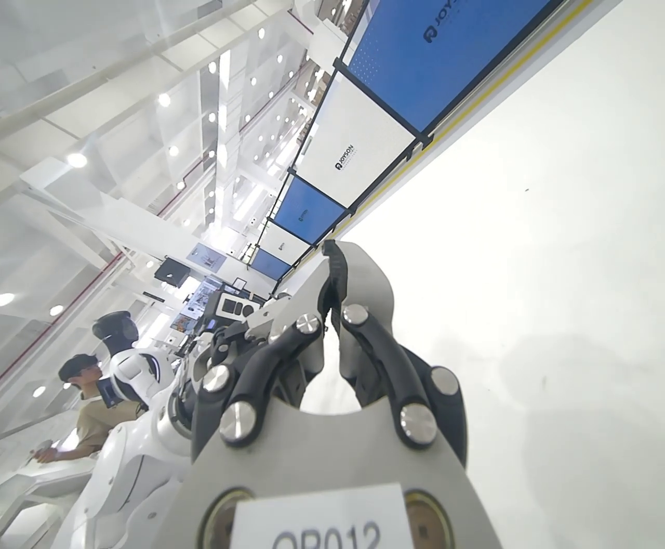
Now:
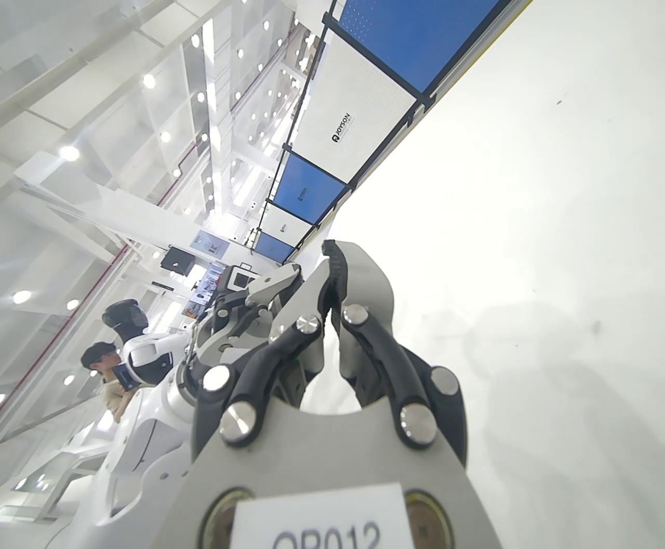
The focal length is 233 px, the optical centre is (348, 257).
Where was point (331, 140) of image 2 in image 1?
[334, 167]
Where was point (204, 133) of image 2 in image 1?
[212, 150]
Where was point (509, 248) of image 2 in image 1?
[484, 307]
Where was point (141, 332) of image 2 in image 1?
[130, 346]
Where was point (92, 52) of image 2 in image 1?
[113, 70]
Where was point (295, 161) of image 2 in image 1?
[298, 184]
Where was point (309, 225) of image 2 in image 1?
[308, 245]
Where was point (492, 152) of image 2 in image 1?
[474, 220]
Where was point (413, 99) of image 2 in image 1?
[413, 136]
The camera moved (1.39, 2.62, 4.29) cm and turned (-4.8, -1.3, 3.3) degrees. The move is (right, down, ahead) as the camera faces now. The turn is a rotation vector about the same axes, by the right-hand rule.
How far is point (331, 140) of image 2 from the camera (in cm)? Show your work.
Same point in image 1: (334, 167)
Lens distortion: small
Without the rotation = (334, 167) rotated by (4.8, 1.3, -3.3) degrees = (333, 145)
Parallax in y = 145 - 140 = 5 px, too small to triangulate
Estimated depth ~ 247.6 cm
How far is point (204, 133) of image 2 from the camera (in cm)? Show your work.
Same point in image 1: (212, 150)
Lens distortion: small
Without the rotation = (212, 150) rotated by (4.8, 1.3, -3.3) degrees = (207, 135)
Parallax in x = 207 - 204 = 3 px, too small to triangulate
Estimated depth ~ 483.6 cm
